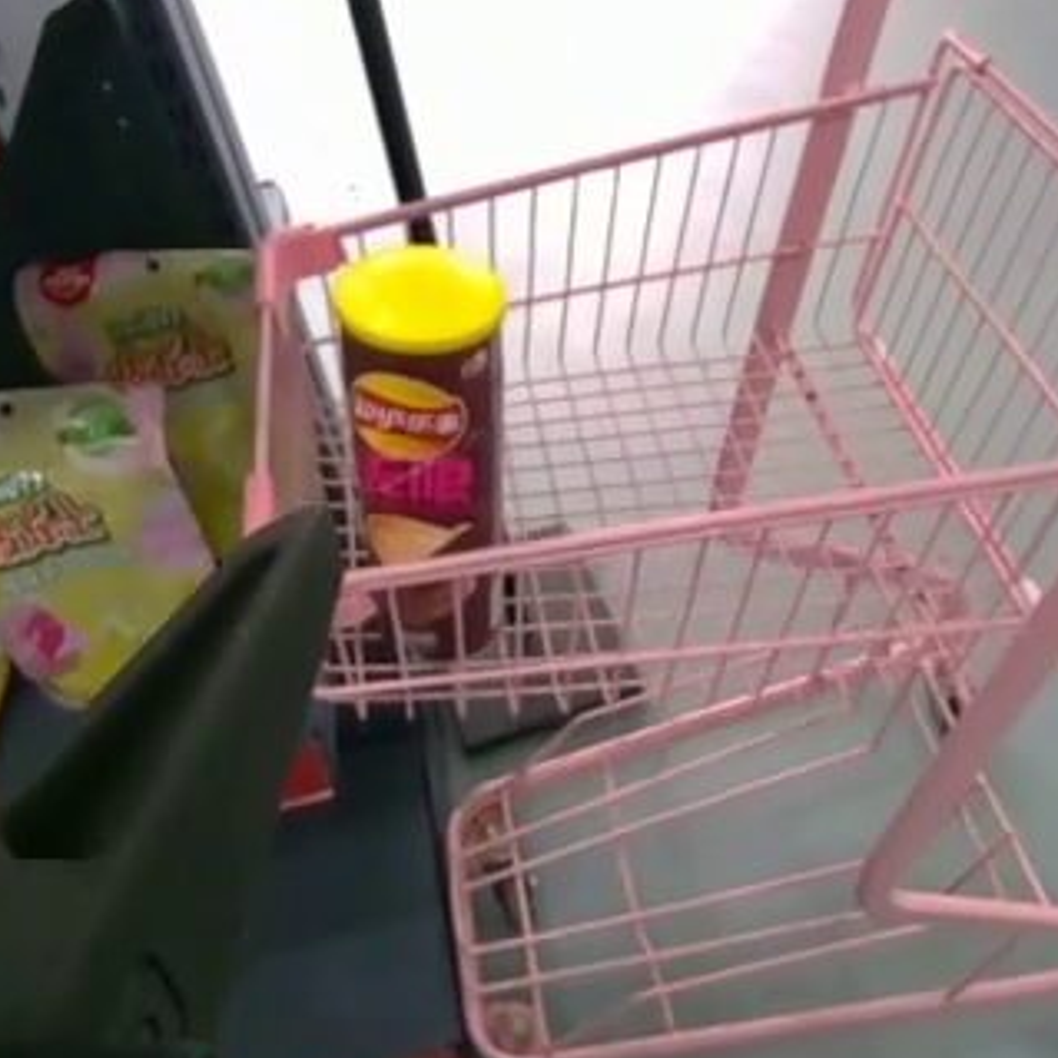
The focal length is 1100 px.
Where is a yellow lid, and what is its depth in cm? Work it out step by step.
Position in the image: (419, 296)
Edge pixels: (336, 300), (505, 300)
Apparent size = 505 - 336 = 169 px
True size ≈ 6.7 cm
Distance from the camera = focal length * true size / apparent size = 1100 * 6.7 / 169 = 43.6 cm
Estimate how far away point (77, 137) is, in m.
0.66
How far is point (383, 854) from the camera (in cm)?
103.5
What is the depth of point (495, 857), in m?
1.11
